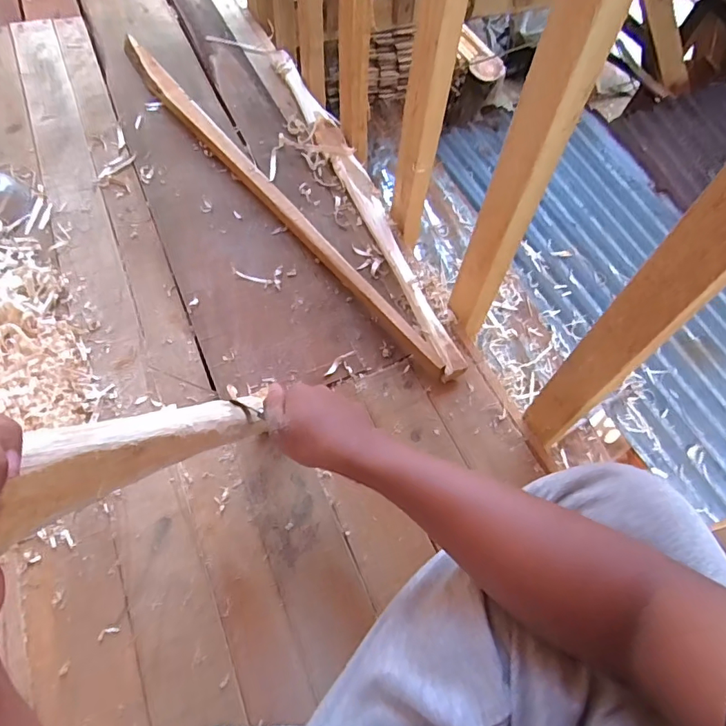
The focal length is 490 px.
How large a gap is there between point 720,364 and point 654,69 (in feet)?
4.035

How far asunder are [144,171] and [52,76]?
1.239 feet

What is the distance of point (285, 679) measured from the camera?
1.612ft

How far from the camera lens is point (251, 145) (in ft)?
2.876

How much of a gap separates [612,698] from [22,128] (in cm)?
116.1

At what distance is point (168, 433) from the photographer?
33.3 cm

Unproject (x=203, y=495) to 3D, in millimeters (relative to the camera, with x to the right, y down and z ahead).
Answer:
(-187, 155, 573)

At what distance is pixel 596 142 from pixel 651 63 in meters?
0.553

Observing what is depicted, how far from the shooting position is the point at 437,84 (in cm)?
60.4

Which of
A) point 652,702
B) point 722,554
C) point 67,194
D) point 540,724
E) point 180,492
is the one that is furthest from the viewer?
point 67,194

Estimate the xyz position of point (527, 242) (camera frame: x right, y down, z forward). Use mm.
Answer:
(497, -364, 1479)

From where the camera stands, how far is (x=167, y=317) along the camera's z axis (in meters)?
0.688

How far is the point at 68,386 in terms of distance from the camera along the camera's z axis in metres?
0.605

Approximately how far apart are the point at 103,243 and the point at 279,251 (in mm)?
274

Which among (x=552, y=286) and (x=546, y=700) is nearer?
(x=546, y=700)

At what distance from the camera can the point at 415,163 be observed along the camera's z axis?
70.0 centimetres

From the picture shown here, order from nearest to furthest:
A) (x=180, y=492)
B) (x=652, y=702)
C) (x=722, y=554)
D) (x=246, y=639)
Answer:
(x=652, y=702), (x=722, y=554), (x=246, y=639), (x=180, y=492)

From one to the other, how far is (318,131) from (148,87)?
0.364 m

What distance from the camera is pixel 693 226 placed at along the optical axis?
1.179 ft

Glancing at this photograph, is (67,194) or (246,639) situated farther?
(67,194)

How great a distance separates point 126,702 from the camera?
46.7cm

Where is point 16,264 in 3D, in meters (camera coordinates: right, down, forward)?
(-0.503, -0.143, 0.711)

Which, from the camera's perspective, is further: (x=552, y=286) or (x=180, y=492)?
(x=552, y=286)
